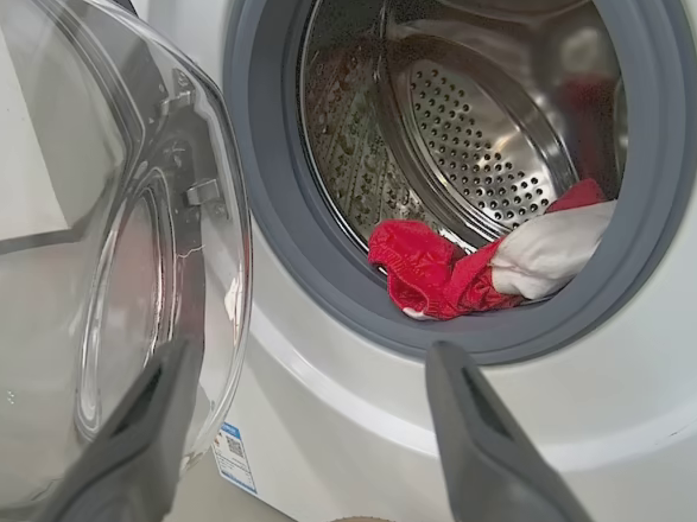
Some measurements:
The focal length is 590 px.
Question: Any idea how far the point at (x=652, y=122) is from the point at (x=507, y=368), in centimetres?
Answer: 18.9 cm

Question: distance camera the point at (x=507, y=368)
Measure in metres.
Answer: 0.413 m

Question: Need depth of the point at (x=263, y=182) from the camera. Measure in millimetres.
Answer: 478 mm

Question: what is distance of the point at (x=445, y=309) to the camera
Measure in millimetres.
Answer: 473 mm

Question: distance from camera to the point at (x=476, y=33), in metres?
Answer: 0.681 m

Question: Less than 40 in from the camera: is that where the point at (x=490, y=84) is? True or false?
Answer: true

